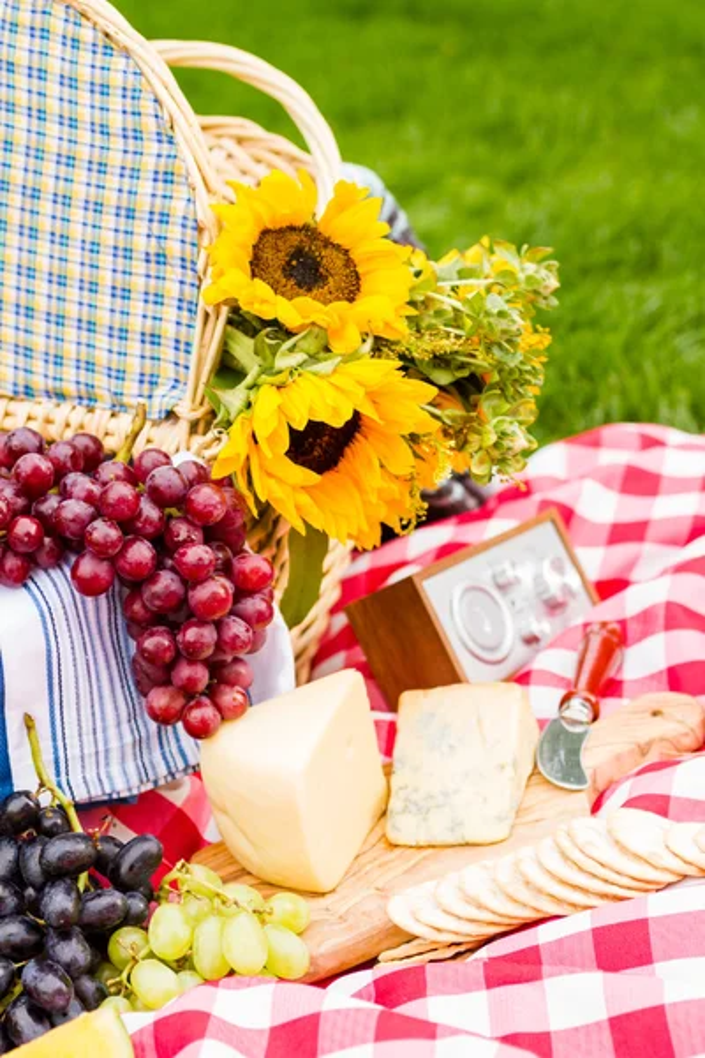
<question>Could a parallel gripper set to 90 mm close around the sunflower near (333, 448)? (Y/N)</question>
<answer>N</answer>
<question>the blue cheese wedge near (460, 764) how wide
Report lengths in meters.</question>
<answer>0.083 m</answer>
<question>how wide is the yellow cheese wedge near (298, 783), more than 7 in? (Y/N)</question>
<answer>N</answer>
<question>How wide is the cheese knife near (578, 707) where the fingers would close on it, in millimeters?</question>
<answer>24 mm</answer>
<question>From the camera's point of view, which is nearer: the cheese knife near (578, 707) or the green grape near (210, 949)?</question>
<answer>The green grape</answer>
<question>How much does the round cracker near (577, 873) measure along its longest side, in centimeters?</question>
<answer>5.6 cm</answer>
